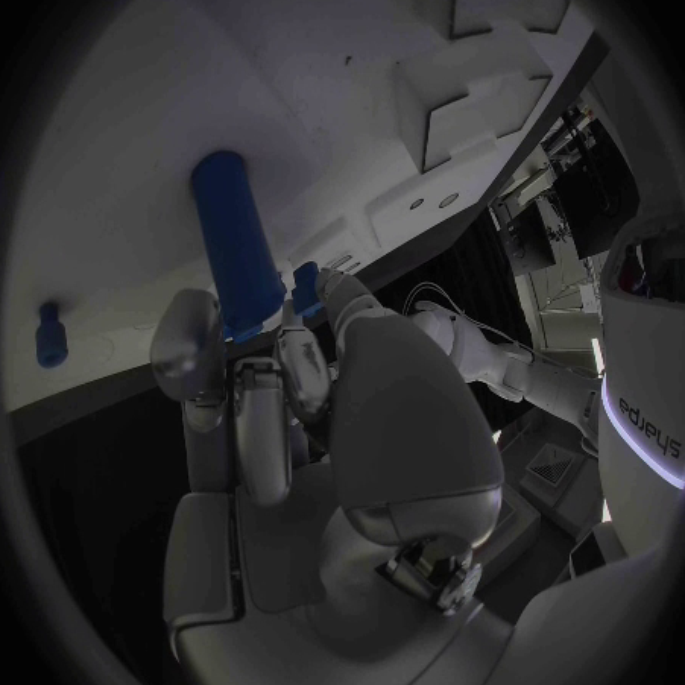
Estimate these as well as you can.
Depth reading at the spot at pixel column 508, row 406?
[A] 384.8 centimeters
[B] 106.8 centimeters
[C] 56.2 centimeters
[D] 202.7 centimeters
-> [B]
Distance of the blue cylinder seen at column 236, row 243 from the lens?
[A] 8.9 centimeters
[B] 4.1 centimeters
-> [B]
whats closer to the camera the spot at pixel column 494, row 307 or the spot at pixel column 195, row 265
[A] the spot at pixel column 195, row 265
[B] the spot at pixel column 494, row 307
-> [A]
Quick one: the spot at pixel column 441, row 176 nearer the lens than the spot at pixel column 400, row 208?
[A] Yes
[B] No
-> [A]
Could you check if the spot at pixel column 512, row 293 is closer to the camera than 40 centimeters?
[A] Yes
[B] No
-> [B]
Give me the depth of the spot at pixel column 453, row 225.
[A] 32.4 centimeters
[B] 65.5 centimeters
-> [A]
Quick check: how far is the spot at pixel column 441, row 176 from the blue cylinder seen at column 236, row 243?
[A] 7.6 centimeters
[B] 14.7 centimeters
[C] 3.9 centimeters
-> [B]
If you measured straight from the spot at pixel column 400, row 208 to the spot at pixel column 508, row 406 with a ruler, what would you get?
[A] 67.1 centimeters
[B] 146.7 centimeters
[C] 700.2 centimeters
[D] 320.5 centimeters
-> [B]
